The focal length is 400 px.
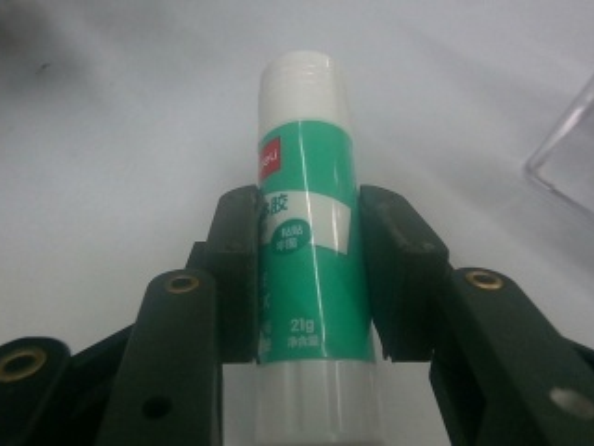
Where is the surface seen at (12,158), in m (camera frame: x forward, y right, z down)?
(0.158, -0.116, -0.026)

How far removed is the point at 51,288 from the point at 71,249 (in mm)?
15

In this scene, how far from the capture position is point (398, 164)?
6.24 inches

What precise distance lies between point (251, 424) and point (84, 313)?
6.4 centimetres

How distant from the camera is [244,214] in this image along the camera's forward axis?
0.281 feet

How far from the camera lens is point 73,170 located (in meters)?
0.156

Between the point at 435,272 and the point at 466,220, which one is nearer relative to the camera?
the point at 435,272

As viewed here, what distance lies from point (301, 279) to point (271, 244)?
11mm

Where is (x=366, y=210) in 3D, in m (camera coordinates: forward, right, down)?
(0.088, 0.015, -0.003)

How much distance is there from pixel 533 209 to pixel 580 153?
0.117 ft

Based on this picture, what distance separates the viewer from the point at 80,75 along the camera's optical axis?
0.601ft

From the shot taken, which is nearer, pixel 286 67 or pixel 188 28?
pixel 286 67

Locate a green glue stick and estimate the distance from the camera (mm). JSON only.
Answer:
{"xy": [305, 214], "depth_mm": 82}

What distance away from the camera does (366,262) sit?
86mm

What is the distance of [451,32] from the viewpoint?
0.662 feet

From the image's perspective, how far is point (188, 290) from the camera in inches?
2.64

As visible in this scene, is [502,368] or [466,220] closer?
[502,368]

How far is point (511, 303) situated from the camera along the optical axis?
66 millimetres
